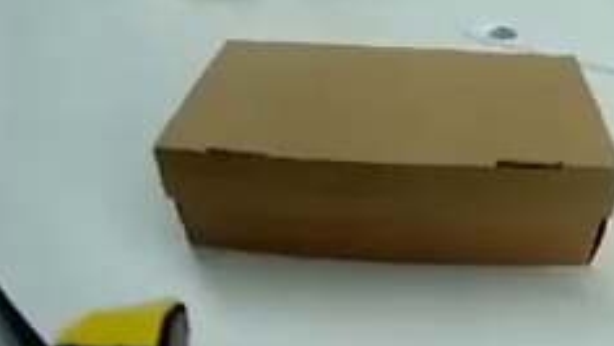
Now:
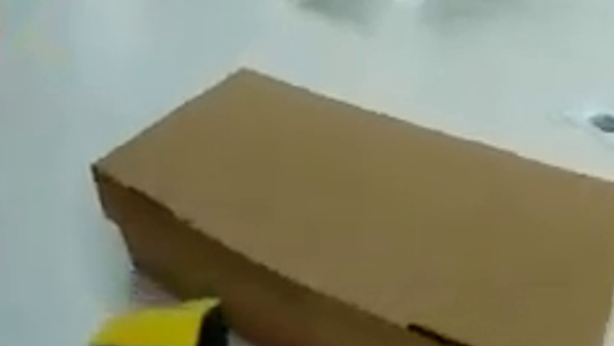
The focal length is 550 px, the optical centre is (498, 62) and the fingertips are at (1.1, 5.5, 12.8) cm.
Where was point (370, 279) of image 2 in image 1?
[430, 151]
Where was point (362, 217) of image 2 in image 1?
[404, 112]
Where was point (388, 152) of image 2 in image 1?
[389, 67]
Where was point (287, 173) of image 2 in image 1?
[326, 99]
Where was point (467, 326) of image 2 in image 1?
[524, 156]
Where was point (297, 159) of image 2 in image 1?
[327, 88]
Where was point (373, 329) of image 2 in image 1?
[458, 180]
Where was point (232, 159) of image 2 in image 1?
[275, 102]
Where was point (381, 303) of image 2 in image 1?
[459, 158]
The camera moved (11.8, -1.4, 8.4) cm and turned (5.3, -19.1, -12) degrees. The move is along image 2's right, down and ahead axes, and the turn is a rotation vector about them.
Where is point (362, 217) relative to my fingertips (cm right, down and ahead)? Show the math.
In image 1: (404, 112)
Lens distortion: small
Without the rotation = (404, 112) rotated by (-5.3, 19.1, 12) degrees = (574, 162)
Disparity in x = 574 - 362 = 212 px
Pixels from centre = 574 - 498 = 76 px
Depth = (focal length × move right - pixels from centre × move ahead) / disparity = (550 × 11.8 - 76 × 8.4) / 212 = (6490 - 638.4) / 212 = 5851.6 / 212 = 27.6 cm
Right of the camera ≈ -7.1 cm
Down from the camera ≈ 8.2 cm
From the fingertips = (right, down, depth) - fingertips = (-7.1, 8.2, 27.6) - (1.1, 5.5, 12.8) = (-8.2, 2.7, 14.8) cm
Would closing now pinch that exact spot? no
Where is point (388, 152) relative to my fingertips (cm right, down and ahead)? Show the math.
In image 1: (389, 67)
Lens distortion: small
Without the rotation = (389, 67) rotated by (-5.3, 19.1, 12) degrees = (569, 114)
Disparity in x = 569 - 388 = 181 px
Pixels from centre = 569 - 498 = 71 px
Depth = (focal length × move right - pixels from centre × move ahead) / disparity = (550 × 11.8 - 71 × 8.4) / 181 = (6490 - 596.4) / 181 = 5893.6 / 181 = 32.6 cm
Right of the camera = (x - centre x) × depth / focal length = (388 - 498) × 32.6 / 550 = -6.5 cm
Down from the camera = (y - centre y) × depth / focal length = (152 - 62) × 32.6 / 550 = 5.3 cm
From the fingertips = (right, down, depth) - fingertips = (-6.5, 5.3, 32.6) - (1.1, 5.5, 12.8) = (-7.6, -0.2, 19.8) cm
Would closing now pinch that exact spot? no
